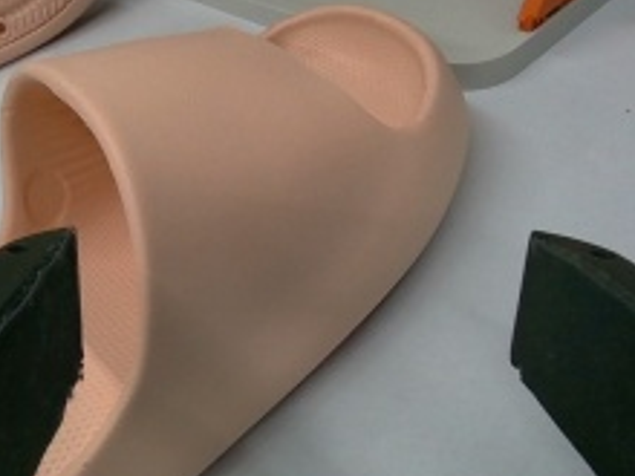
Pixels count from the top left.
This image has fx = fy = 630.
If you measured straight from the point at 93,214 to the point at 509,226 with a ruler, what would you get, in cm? 13.0 cm.
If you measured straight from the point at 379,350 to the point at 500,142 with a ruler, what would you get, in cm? 9.2 cm.
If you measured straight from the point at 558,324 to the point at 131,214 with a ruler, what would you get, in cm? 8.2 cm.
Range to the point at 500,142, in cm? 22.4 cm.
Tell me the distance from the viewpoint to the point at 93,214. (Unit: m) 0.197 m.
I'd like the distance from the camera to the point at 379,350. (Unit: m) 0.176 m.
